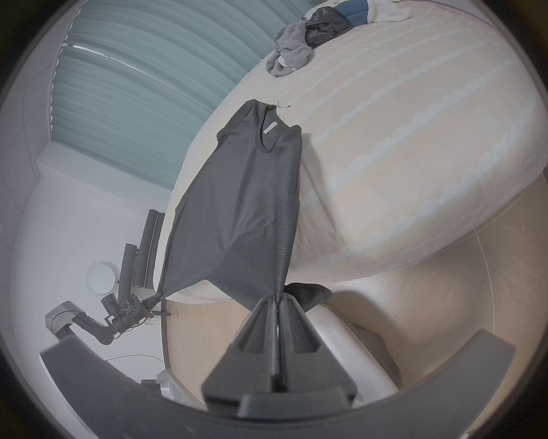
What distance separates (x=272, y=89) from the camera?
359 mm

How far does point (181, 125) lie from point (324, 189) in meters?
1.992

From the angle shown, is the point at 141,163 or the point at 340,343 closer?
the point at 340,343

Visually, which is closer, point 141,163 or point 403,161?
point 403,161

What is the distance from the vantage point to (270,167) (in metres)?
0.206

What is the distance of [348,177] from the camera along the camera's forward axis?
0.142 meters

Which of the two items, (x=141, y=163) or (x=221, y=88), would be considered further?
(x=141, y=163)

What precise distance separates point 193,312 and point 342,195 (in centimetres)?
163.1

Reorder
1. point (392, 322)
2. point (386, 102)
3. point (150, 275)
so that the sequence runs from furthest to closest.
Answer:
point (150, 275)
point (392, 322)
point (386, 102)

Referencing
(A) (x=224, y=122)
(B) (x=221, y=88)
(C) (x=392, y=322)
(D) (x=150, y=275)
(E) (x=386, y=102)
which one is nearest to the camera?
(E) (x=386, y=102)

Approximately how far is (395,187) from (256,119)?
34.3 cm

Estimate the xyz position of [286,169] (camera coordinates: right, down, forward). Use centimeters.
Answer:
(1.6, -6.1, 17.8)

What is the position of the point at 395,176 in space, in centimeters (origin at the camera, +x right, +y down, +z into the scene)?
(11.2, -3.9, 10.9)

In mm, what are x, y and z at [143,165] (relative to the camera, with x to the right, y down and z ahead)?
(-1946, -806, 1697)

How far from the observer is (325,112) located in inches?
7.58

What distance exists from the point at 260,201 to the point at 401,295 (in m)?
0.502

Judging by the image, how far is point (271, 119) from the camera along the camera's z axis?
0.280 meters

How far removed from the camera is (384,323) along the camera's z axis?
0.332 meters

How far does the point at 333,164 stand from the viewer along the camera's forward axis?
15.9cm

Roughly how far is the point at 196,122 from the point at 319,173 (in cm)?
189.7

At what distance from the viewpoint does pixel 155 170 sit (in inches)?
72.64

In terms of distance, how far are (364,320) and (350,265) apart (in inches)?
15.90

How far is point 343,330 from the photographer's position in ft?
0.788
